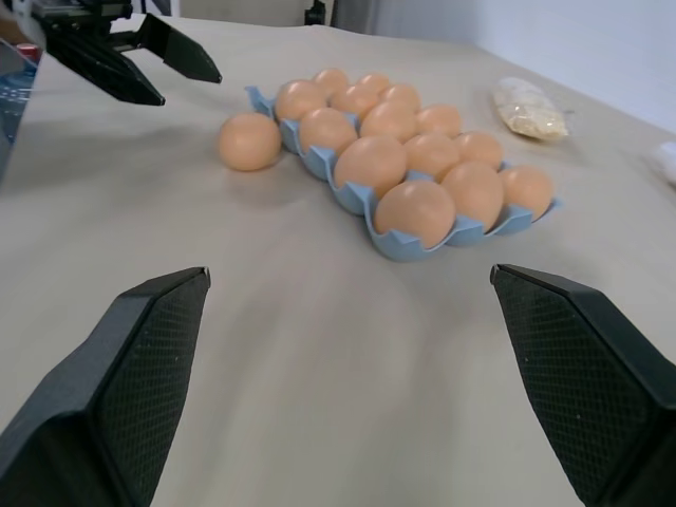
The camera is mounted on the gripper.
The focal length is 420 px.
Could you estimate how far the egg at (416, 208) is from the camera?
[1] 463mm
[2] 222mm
2
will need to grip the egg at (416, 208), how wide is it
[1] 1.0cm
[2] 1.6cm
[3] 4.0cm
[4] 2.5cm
3
